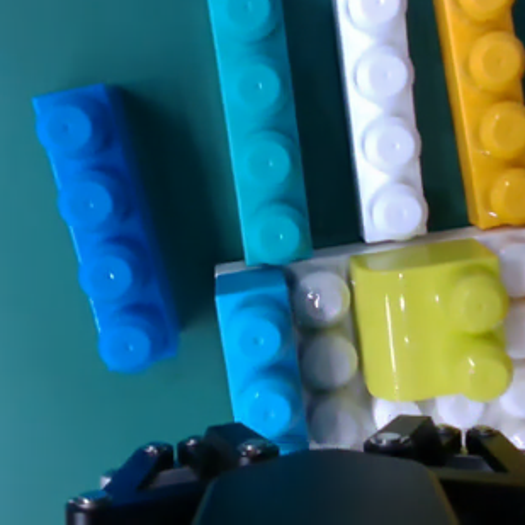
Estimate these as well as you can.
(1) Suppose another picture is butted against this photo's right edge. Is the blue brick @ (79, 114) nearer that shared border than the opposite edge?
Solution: no
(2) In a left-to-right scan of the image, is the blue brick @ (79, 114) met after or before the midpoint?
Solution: before
